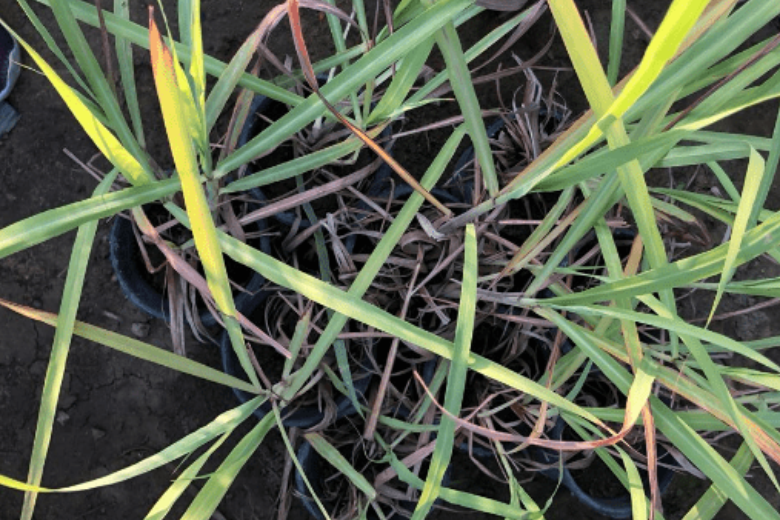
(1) Would you say the black plastic pot seen at [148, 290] lies more than 200 cm from where the camera is?
Solution: no
(2) Which of these two is further from the camera: point [54, 168], point [128, 260]?
Solution: point [54, 168]
(3) What's the range from the camera to the green grass blade seen at [57, 370] in cm?
Solution: 61.8 cm
(4) Estimate depth: point [14, 453]. Use cm.
Solution: 103.2 cm
(5) What distance is point [108, 379] from the camera at in cm?
Solution: 104.1 cm
(6) If you stretched a string from the black plastic pot seen at [148, 290] straight to the green grass blade seen at [57, 370], how long would it be in cm?
Solution: 24.6 cm
(7) How far from point [108, 379] is point [54, 168] in cm?
Solution: 21.3 cm
